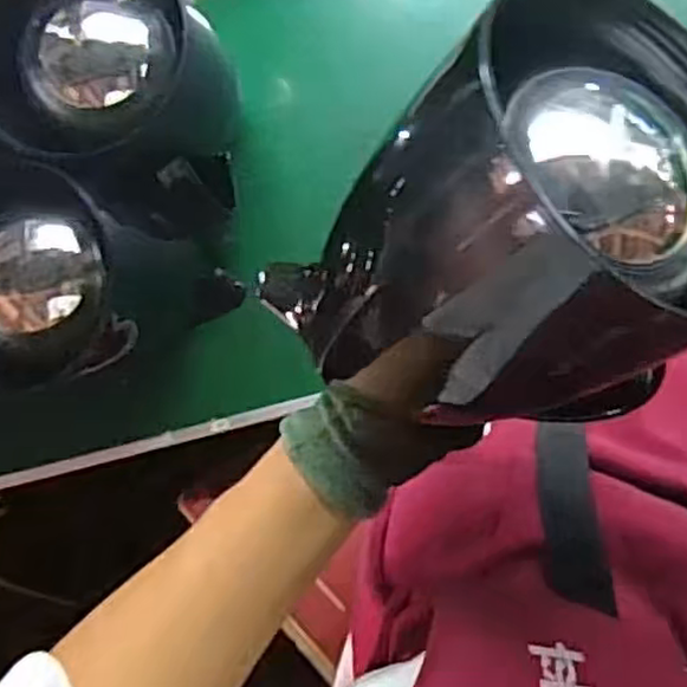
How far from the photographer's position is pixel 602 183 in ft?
0.836

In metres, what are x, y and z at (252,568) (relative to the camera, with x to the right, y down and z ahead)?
(-0.037, 0.097, 0.394)

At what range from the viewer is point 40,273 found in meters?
0.499

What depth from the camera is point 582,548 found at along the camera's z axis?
1.450ft

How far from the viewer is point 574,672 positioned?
1.116ft

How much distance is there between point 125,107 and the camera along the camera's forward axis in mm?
485

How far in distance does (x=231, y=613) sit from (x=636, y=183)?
26.1cm

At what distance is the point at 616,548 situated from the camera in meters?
0.463

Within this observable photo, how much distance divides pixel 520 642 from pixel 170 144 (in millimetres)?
348

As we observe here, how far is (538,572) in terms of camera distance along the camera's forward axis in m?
0.441

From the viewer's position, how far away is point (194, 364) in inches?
25.97

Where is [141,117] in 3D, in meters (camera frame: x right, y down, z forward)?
(-0.119, -0.140, 0.490)

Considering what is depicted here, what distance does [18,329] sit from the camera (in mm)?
501

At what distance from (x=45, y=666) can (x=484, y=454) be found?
0.935 ft

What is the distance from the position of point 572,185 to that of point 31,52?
0.354 m

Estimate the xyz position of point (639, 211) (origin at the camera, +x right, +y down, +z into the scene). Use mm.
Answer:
(102, -46, 256)
